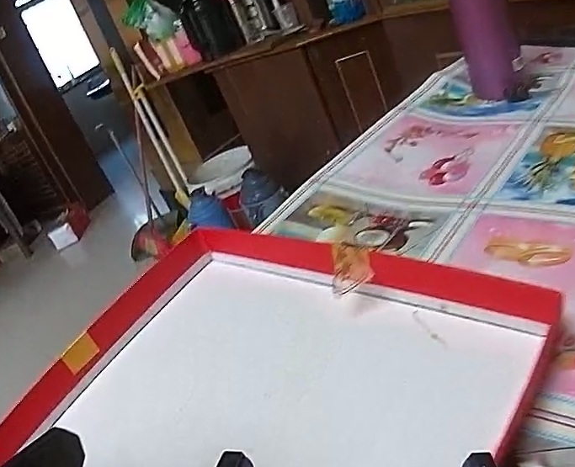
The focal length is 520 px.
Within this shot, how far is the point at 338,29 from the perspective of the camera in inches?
56.24

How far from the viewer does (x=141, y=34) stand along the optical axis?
6.289 feet

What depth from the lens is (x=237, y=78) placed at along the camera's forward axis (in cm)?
169.5

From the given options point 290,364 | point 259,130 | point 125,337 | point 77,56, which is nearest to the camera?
point 290,364

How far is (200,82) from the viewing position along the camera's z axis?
7.104 ft

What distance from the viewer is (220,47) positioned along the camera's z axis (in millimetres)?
1697

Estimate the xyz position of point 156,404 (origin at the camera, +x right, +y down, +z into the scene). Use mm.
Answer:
(-78, 95, 280)

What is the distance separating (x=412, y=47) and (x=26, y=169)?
131.28 inches

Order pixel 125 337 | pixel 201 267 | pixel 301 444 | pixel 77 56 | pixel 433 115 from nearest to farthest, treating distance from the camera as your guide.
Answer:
pixel 301 444 → pixel 125 337 → pixel 201 267 → pixel 433 115 → pixel 77 56

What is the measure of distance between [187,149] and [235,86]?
0.579 m

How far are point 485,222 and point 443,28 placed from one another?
1.183 meters

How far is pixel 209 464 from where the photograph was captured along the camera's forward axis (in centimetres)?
22.9

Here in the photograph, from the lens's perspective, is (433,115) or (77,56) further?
(77,56)

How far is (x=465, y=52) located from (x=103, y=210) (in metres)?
3.300

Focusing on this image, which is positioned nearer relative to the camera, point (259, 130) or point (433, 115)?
point (433, 115)

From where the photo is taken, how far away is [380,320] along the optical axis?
0.273 meters

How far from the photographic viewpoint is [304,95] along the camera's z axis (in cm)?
156.3

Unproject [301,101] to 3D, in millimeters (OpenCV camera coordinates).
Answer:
(37, -413, 1583)

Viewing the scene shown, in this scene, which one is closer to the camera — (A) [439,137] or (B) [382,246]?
(B) [382,246]

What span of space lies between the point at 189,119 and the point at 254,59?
659 mm

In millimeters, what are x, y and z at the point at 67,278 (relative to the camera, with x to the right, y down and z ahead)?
(-1234, 205, 2721)

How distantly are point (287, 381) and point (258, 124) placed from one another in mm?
1588

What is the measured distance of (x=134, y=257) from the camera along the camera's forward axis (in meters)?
2.468
